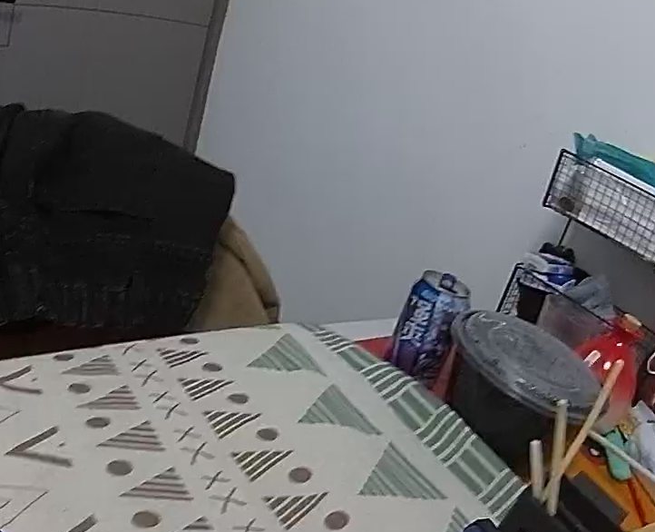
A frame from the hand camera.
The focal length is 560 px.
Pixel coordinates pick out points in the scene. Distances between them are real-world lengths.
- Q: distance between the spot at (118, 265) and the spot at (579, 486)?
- around 0.437 metres
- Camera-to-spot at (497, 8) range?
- around 1.000 metres
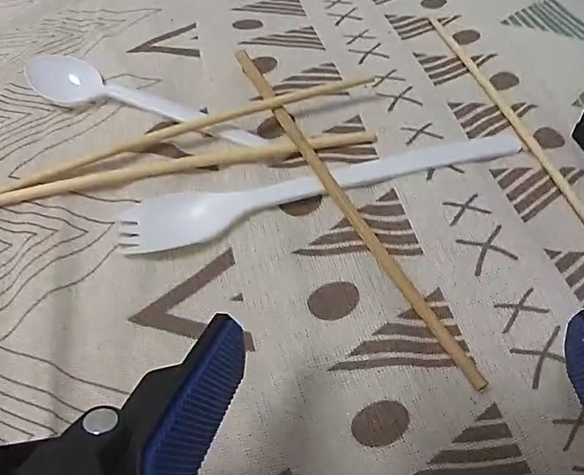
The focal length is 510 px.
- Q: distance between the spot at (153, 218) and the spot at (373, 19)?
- around 0.188 metres
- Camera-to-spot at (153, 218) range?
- around 0.201 metres
